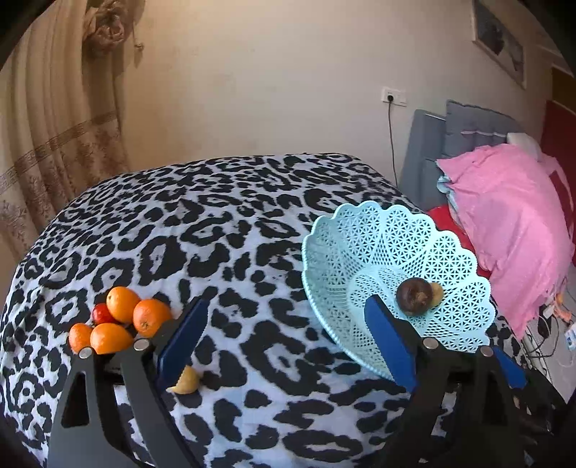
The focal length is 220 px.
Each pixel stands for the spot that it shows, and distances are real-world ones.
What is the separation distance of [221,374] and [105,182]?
1.649ft

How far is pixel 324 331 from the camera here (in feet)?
0.63

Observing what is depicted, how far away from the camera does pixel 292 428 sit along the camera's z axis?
0.12m

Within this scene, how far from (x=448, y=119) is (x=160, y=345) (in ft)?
4.90

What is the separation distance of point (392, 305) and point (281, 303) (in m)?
0.12

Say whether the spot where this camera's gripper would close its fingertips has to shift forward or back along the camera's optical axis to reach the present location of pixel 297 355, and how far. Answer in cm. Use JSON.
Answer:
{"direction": "forward", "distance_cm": 4.3}

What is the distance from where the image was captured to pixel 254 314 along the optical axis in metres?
0.20

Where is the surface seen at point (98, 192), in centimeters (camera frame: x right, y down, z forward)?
(-42.0, -10.3, 36.0)

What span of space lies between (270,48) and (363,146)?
0.75 meters

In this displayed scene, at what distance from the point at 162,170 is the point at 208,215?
230mm

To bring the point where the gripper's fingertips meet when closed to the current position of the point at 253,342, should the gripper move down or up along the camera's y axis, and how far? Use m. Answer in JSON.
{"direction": "down", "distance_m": 0.059}

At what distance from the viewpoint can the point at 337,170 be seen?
0.45 meters

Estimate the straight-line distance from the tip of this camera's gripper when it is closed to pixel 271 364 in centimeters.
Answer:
8.2

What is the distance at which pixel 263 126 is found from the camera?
1.03 m

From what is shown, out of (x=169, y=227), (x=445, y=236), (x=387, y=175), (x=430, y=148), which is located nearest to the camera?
(x=445, y=236)

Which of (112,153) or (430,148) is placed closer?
(112,153)

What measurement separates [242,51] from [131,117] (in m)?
0.67

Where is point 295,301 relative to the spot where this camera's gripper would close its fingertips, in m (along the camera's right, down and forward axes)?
(0.010, 0.029, 0.086)

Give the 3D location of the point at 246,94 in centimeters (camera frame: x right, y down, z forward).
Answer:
(-19.1, -70.1, 91.3)

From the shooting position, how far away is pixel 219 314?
20.0 centimetres

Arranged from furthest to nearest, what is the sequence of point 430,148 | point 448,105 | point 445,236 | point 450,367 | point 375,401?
point 430,148
point 448,105
point 445,236
point 375,401
point 450,367

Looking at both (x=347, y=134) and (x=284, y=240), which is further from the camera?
(x=347, y=134)

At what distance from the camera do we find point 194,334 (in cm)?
8.9

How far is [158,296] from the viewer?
0.21 meters

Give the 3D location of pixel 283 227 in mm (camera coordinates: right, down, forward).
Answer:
(-3, -14, 295)

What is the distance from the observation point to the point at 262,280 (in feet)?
0.76
